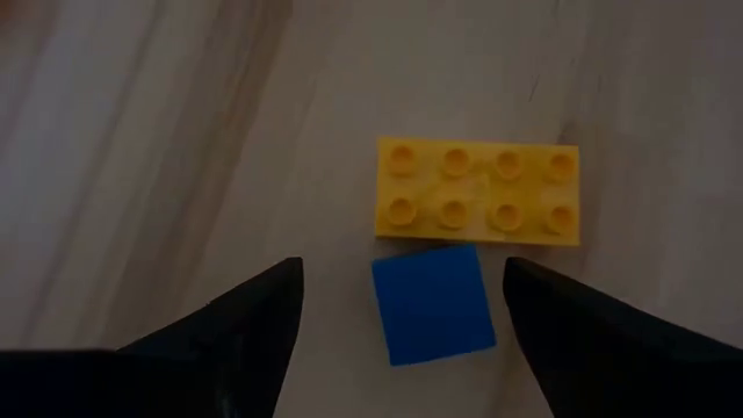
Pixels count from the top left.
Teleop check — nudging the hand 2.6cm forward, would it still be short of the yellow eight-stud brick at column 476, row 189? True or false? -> false
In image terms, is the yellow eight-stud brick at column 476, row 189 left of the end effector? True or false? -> false
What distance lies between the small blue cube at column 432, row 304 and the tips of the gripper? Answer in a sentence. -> The Euclidean distance from the gripper fingertips to the small blue cube at column 432, row 304 is 1.0cm.
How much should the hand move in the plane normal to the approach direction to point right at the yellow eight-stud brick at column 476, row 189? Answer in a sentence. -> The alignment correction needed for the yellow eight-stud brick at column 476, row 189 in the tool frame is 2.2cm right and 2.2cm up.
